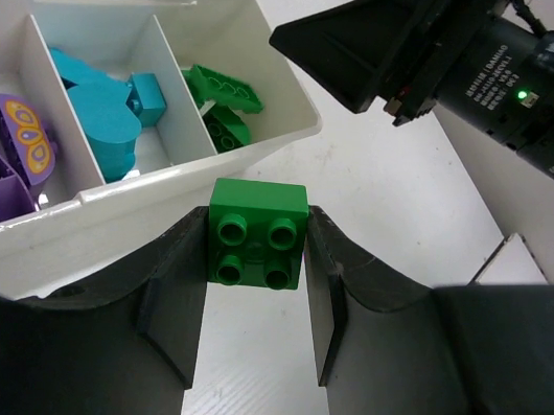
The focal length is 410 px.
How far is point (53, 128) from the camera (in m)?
0.267
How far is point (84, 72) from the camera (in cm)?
29.0
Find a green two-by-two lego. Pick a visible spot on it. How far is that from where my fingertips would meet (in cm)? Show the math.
Where the fingertips would meet: pixel (263, 214), depth ≈ 14.9 cm
Green two-by-two lego: pixel (258, 232), depth ≈ 13.2 cm
Ahead = object depth - fingertip depth = 13.2 - 14.9 = -1.7 cm
Right of the fingertips ≈ -0.1 cm
Down from the fingertips ≈ 0.4 cm
Straight-line distance = sqrt(ahead^2 + right^2 + down^2) = sqrt((-1.7)^2 + (-0.1)^2 + 0.4^2) = 1.7 cm
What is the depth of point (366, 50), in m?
0.221
